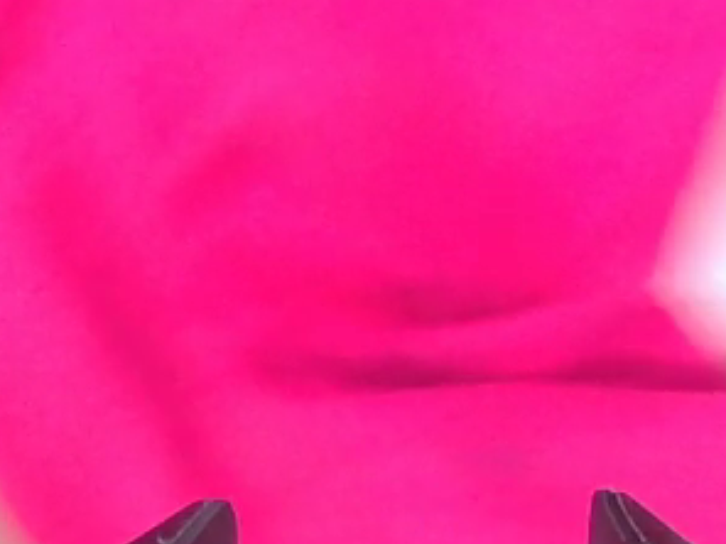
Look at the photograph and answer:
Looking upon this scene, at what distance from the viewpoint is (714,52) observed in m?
0.235

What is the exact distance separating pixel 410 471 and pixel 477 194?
77mm

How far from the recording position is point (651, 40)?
231 mm

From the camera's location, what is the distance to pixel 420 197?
247 mm

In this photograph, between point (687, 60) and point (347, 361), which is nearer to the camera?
point (687, 60)

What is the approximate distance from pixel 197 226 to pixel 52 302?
42 mm

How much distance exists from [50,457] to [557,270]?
0.142m

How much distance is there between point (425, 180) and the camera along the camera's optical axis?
0.246 meters

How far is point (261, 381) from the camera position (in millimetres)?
261

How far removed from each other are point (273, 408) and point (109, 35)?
10.2 cm

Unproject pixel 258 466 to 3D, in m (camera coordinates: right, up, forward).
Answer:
(-0.029, -0.054, 0.267)

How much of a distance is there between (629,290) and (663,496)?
0.056 m

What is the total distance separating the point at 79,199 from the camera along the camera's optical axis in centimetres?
25.6

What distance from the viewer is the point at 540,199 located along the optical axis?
24.4cm

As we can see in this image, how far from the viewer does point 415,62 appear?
0.775ft

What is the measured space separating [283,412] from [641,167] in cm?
11.3

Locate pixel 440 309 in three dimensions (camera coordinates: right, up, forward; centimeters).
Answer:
(2.0, -1.0, 25.3)

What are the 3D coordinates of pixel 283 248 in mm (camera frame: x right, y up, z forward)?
(-20, 5, 253)

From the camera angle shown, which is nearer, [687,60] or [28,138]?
[687,60]

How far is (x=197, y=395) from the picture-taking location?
26.2cm
